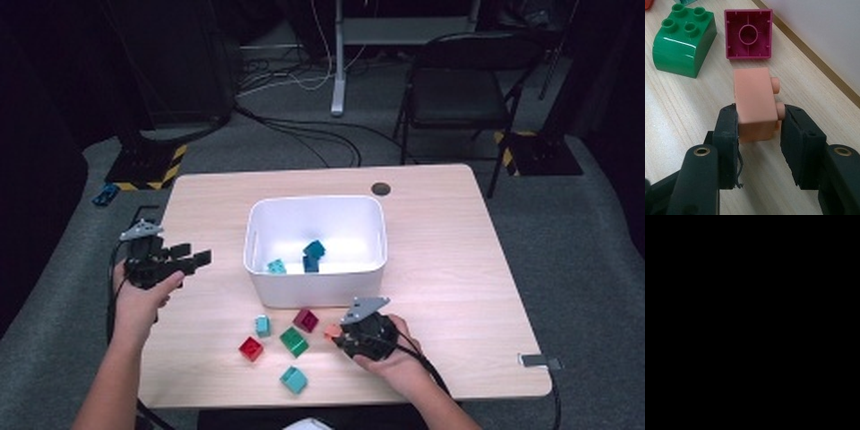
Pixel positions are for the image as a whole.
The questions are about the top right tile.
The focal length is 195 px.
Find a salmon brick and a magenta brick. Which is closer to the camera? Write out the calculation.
Salmon brick: at (755, 100), depth: about 8.7 cm
Magenta brick: at (748, 33), depth: about 13.7 cm
Compare the depths: 8.7 < 13.7
Closer to the camera: salmon brick
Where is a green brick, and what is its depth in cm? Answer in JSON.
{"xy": [684, 38], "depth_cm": 13.1}
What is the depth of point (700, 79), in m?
0.14
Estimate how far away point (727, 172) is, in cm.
7.3
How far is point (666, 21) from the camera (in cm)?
13.4
